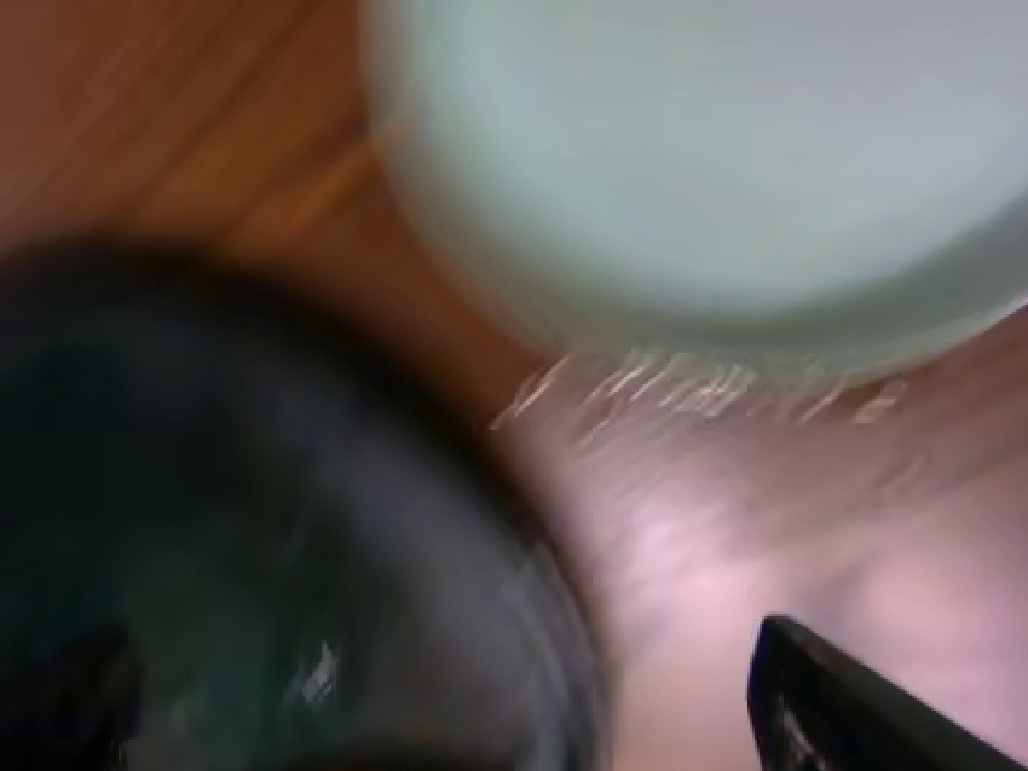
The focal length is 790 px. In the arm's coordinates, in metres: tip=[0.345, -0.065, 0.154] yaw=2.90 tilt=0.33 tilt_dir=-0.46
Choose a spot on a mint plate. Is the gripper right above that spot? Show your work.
Mint plate: at (777, 134)
Where the gripper would land: (603, 330)
Gap right in the image ≈ 0.042 m
Gap up in the image ≈ 0.059 m
Image right, in the arm's axes = (cos(yaw), sin(yaw)) = (cos(2.90), sin(2.90)) = (-0.971, 0.239)
Image up, in the arm's axes = (-sin(yaw), cos(yaw)) = (-0.239, -0.971)
Move = gap right × image right + gap up × image up = 0.042 × (-0.971, 0.239) + 0.059 × (-0.239, -0.971) = (-0.055, -0.047) m
Goal = tip + move = (0.345, -0.065) + (-0.055, -0.047) = (0.290, -0.112) m
Length of the move = √((-0.055)² + (-0.047)²) = 0.072 m
Lined up (within 0.02 m)? 0.072 ≥ 0.02, so no
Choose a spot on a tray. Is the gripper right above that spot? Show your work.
Tray: at (221, 523)
Where the gripper would land: (603, 330)
Gap right in the image ≈ -0.142 m
Gap up in the image ≈ -0.092 m
Image right, in the arm's axes = (cos(yaw), sin(yaw)) = (cos(2.90), sin(2.90)) = (-0.971, 0.239)
Image up, in the arm's axes = (-sin(yaw), cos(yaw)) = (-0.239, -0.971)
Move = gap right × image right + gap up × image up = -0.142 × (-0.971, 0.239) + (-0.092) × (-0.239, -0.971) = (0.160, 0.055) m
Goal = tip + move = (0.345, -0.065) + (0.160, 0.055) = (0.505, -0.010) m
Length of the move = √(0.160² + 0.055²) = 0.169 m
Lined up (within 0.02 m)? 0.169 ≥ 0.02, so no
